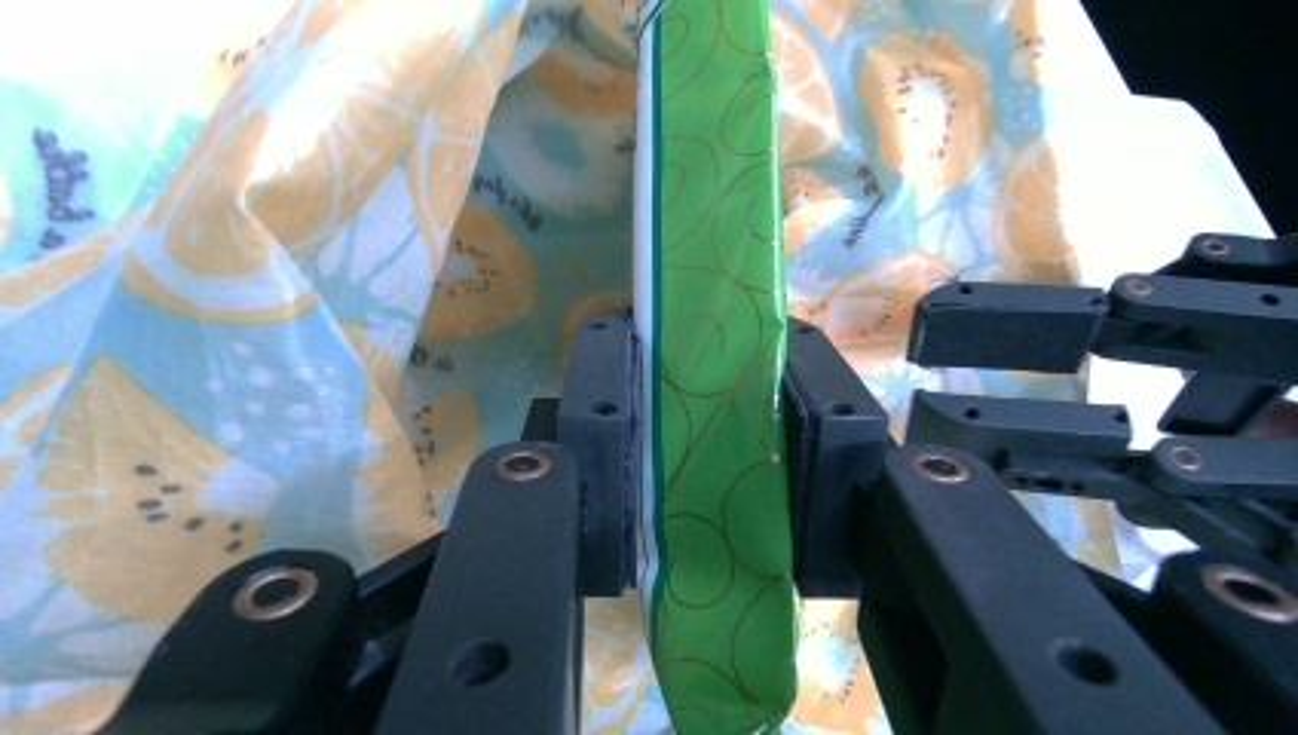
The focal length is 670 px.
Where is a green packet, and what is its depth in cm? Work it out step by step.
Location: (708, 261)
Edge pixels: (646, 367), (781, 364)
Size in the image = √((781 - 646)² + (367 - 364)²) = 135 px
Physical size ≈ 1.8 cm
Distance = focal length · physical size / size in the image = 670 · 1.8 / 135 = 8.9 cm
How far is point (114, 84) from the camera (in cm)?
12.3
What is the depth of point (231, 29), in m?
0.14
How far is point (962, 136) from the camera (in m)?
0.18
